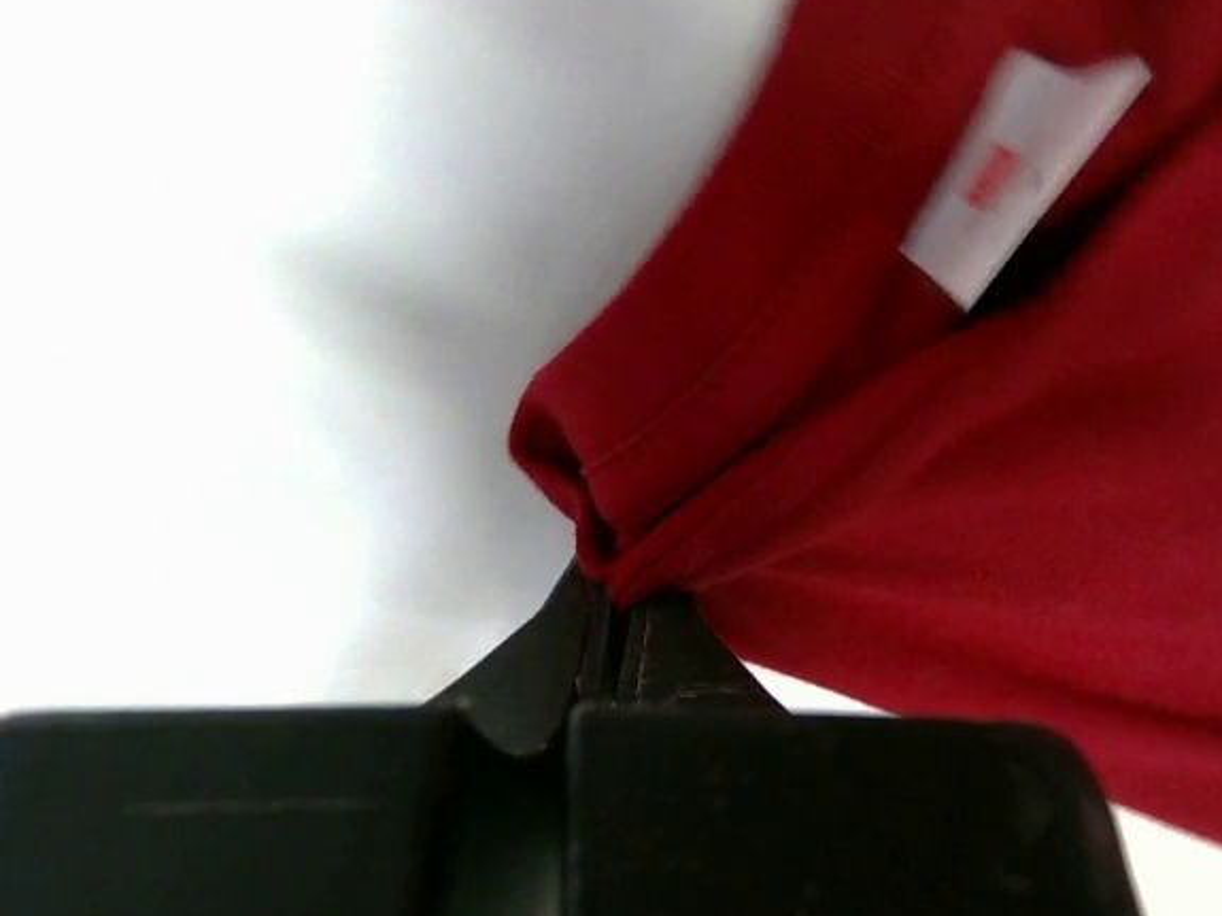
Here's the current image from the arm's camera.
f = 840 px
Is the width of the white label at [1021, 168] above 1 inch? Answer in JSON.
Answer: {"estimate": false}
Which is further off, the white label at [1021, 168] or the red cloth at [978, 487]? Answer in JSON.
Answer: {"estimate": "red cloth"}
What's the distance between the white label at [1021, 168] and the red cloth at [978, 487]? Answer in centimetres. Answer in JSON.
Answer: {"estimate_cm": 4.6}
